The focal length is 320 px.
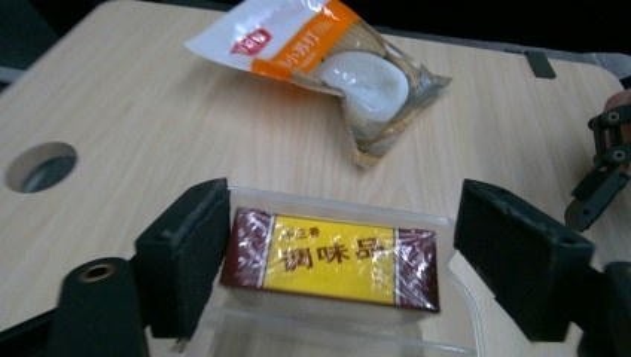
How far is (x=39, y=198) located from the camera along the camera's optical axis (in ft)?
0.773

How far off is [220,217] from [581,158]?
331 mm

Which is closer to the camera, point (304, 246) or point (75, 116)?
point (304, 246)

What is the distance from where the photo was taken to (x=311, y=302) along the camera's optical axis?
8.7 cm

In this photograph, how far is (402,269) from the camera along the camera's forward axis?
0.294 ft

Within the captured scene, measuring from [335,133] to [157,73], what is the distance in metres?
0.191

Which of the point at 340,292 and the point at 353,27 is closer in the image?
the point at 340,292

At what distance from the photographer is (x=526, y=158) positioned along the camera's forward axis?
0.281 m

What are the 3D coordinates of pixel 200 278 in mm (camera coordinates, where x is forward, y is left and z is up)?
(71, 25, -22)

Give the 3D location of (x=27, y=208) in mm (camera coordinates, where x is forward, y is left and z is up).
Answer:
(231, 208, -22)

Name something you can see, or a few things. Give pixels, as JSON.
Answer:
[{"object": "clear plastic tub", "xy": [298, 327]}]

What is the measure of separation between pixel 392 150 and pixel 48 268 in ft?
0.859

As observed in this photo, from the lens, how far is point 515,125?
303 mm

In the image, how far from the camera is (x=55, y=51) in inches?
13.19

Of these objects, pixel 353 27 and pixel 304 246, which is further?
pixel 353 27

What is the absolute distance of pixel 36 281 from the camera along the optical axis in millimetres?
202

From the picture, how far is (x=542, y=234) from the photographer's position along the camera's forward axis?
0.067 m

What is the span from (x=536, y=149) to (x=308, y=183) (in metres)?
0.208
